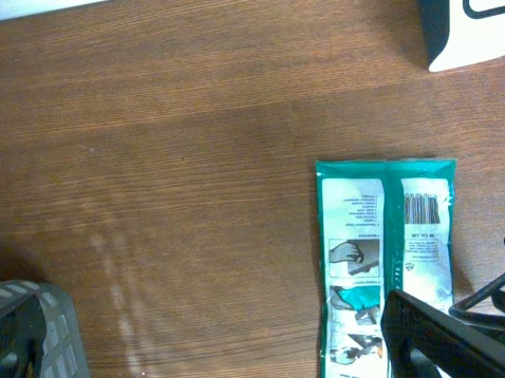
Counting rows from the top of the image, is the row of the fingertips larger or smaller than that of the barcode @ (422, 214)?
The row number is larger for the fingertips.
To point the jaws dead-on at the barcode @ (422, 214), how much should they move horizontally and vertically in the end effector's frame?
Go 8.2 in to the right and 4.0 in down.
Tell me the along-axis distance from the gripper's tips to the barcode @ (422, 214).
Roughly 9.0 in.
